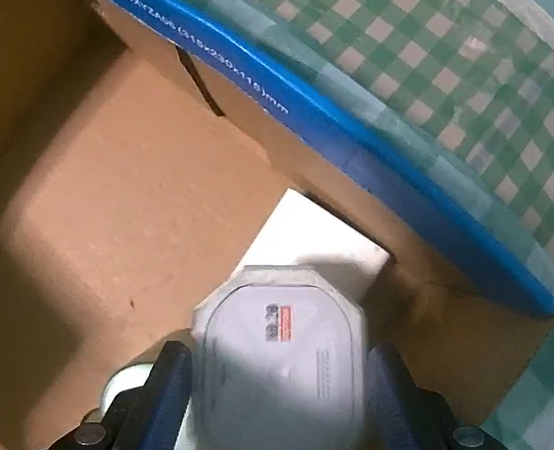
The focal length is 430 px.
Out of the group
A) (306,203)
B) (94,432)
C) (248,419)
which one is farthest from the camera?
(306,203)

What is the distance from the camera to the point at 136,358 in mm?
196

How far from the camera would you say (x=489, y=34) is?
1.732ft

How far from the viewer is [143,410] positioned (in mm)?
81

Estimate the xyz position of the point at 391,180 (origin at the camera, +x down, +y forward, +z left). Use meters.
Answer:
(-0.010, 0.095, -0.026)

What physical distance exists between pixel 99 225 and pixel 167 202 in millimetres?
38

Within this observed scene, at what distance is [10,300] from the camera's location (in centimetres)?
20.3

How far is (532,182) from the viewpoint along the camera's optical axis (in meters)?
0.523

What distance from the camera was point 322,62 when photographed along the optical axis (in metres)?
0.201

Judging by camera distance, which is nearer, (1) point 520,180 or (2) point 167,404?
(2) point 167,404

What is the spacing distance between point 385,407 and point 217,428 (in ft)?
0.146

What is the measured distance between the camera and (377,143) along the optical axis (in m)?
0.090

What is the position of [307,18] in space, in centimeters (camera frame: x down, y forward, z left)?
(-29.9, 57.0, -4.3)

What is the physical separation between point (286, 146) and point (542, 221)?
1.750 ft

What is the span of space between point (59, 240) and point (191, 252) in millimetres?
73

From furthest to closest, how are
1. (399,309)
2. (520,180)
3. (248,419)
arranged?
1. (520,180)
2. (399,309)
3. (248,419)

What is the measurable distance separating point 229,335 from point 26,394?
175 millimetres

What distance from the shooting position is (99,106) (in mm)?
206

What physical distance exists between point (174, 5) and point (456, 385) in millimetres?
123

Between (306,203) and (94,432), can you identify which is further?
(306,203)

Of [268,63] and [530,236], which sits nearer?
[268,63]

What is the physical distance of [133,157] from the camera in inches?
8.05

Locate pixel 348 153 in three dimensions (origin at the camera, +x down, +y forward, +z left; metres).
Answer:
(-0.017, 0.100, -0.017)
